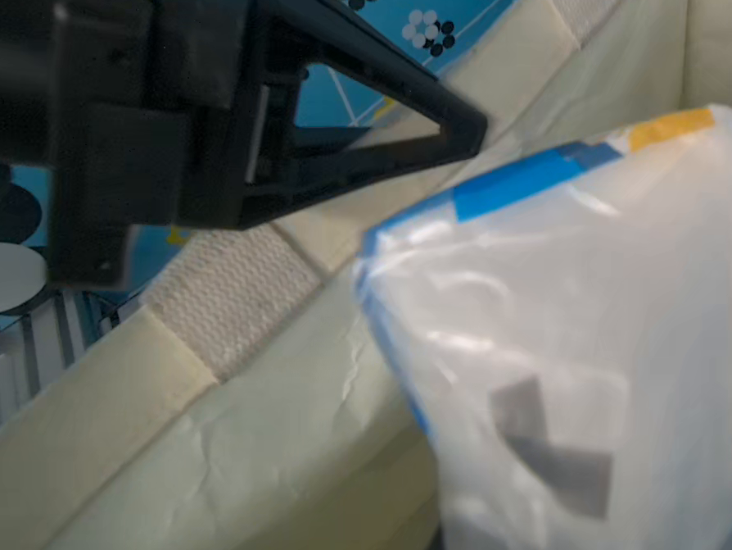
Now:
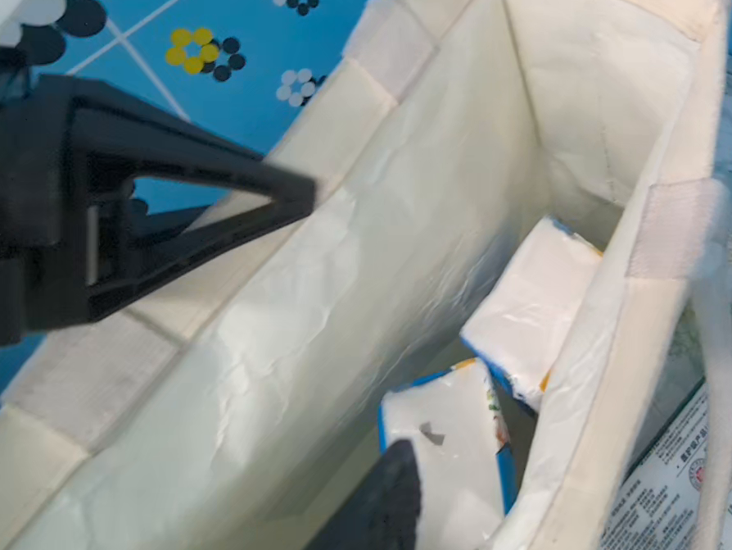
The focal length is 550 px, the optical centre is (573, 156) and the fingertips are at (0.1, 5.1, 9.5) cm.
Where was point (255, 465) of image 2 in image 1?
[375, 426]
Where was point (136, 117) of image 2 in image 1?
out of view
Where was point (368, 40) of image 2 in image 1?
out of view
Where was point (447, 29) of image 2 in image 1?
out of view
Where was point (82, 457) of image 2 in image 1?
[210, 381]
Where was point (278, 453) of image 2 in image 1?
[398, 414]
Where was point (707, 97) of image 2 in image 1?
out of view
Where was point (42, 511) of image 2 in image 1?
[165, 431]
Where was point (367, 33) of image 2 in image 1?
out of view
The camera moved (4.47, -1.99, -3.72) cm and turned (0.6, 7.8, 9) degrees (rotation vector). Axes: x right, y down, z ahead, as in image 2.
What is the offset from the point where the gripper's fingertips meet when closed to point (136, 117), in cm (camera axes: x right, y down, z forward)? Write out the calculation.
Same point in image 1: out of view, so can't triangulate
Depth by eye ≈ 18.6 cm
Right of the camera ≈ -14.9 cm
Down from the camera ≈ -1.2 cm
From the fingertips = (right, down, depth) - fingertips = (-14.9, -1.2, 18.6) - (0.1, 5.1, 9.5) = (-15.0, -6.3, 9.1) cm
Would closing now pinch that exact spot? no
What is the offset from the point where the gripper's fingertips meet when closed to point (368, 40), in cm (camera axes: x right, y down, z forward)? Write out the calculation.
Same point in image 1: out of view, so can't triangulate
Depth by eye ≈ 25.8 cm
Right of the camera ≈ -9.7 cm
Down from the camera ≈ -5.1 cm
From the fingertips = (right, down, depth) - fingertips = (-9.7, -5.1, 25.8) - (0.1, 5.1, 9.5) = (-9.8, -10.2, 16.3) cm
Would closing now pinch that exact spot? no
